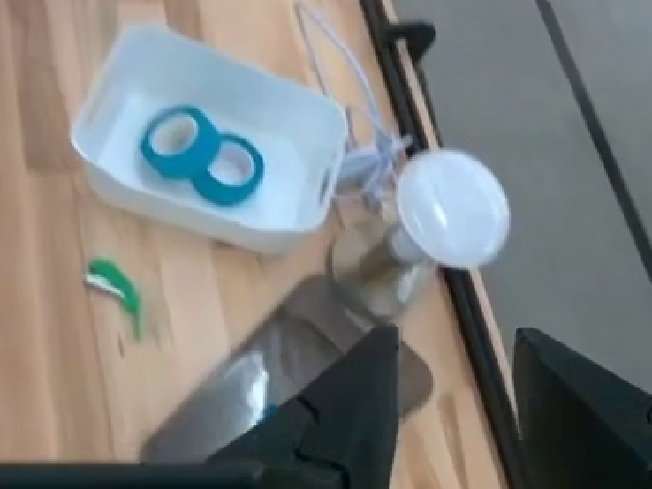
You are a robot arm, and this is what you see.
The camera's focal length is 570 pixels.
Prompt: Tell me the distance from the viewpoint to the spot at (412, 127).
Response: About 631 mm

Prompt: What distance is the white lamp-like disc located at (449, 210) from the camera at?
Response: About 410 mm

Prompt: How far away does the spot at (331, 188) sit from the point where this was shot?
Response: About 497 mm

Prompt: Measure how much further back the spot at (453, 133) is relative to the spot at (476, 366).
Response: About 1348 mm

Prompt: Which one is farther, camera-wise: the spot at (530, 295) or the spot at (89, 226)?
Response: The spot at (530, 295)

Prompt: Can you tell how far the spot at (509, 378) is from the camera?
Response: About 554 mm

